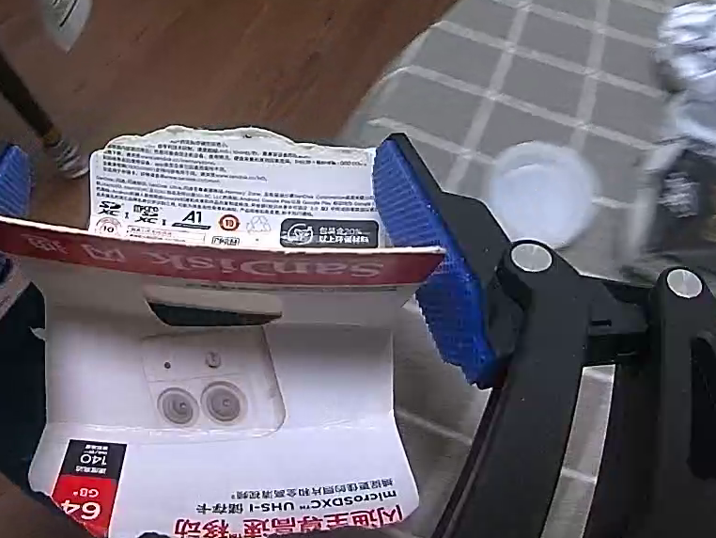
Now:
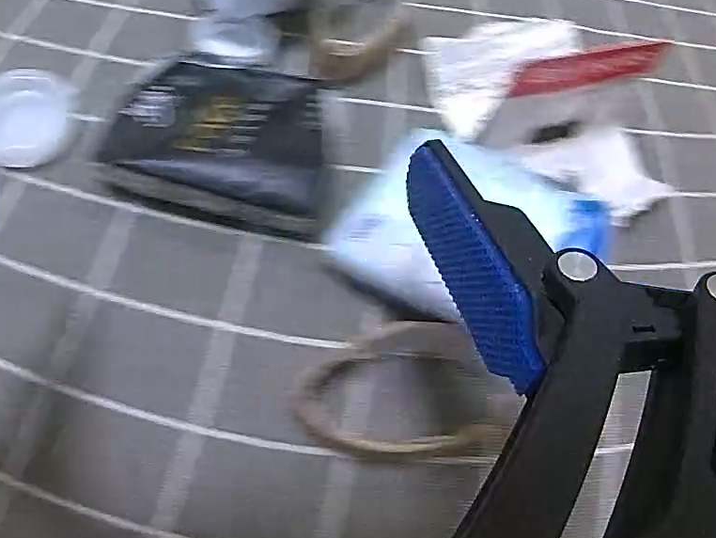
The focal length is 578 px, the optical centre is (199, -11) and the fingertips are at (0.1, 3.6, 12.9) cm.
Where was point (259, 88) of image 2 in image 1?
out of view
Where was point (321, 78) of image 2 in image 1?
out of view
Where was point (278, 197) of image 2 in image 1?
out of view
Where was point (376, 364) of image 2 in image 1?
out of view
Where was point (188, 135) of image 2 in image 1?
[711, 227]
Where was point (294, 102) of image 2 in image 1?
out of view
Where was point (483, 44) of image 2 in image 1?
out of view
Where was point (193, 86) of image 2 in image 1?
[697, 173]
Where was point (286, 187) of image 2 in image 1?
out of view
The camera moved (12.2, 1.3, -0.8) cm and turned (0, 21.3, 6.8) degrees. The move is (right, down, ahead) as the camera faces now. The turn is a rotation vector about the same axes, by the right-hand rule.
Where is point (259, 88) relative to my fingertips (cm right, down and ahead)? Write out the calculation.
Same point in image 1: out of view, so can't triangulate
Depth by eye ≈ 19.4 cm
Right of the camera = (x - centre x) × depth / focal length = (259 - 199) × 19.4 / 578 = 2.0 cm
Down from the camera = (y - centre y) × depth / focal length = (88 - (-11)) × 19.4 / 578 = 3.3 cm
Offset = (right, down, depth) - fingertips = (2.0, 3.3, 19.4) - (0.1, 3.6, 12.9) = (1.9, -0.3, 6.5) cm
Between the fingers? no
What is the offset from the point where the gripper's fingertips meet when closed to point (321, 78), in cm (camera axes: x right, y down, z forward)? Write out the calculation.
Same point in image 1: out of view, so can't triangulate
Depth by eye ≈ 22.3 cm
Right of the camera = (x - centre x) × depth / focal length = (321 - 199) × 22.3 / 578 = 4.7 cm
Down from the camera = (y - centre y) × depth / focal length = (78 - (-11)) × 22.3 / 578 = 3.4 cm
Offset = (right, down, depth) - fingertips = (4.7, 3.4, 22.3) - (0.1, 3.6, 12.9) = (4.6, -0.2, 9.4) cm
Between the fingers? no
